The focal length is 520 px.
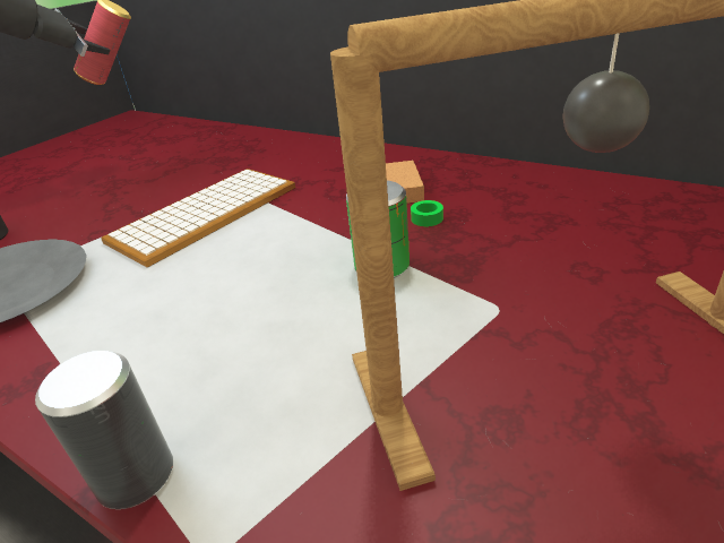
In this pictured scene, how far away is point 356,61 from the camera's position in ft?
0.97

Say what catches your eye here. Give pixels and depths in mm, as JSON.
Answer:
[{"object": "can", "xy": [105, 36], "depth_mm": 875}, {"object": "ball", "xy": [605, 111], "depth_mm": 349}]

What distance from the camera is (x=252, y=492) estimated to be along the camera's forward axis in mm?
430

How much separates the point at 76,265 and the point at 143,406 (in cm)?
42.8

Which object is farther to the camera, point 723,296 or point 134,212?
point 134,212

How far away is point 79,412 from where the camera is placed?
362 mm

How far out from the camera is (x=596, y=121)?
1.161ft

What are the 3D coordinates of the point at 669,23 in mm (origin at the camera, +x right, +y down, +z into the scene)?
(202, -164, 341)

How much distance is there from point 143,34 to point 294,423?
1.25 meters

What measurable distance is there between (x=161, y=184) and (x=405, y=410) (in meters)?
0.74

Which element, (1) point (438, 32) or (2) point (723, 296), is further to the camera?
(2) point (723, 296)

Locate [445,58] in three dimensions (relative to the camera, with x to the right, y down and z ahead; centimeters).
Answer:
(5.0, -12.9, 31.4)

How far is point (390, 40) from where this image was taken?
29.7 cm

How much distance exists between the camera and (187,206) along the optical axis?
34.17 inches

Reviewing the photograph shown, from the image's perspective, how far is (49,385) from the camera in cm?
38.2

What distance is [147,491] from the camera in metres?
0.42

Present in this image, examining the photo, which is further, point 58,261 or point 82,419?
point 58,261

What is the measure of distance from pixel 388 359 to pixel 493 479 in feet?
0.42
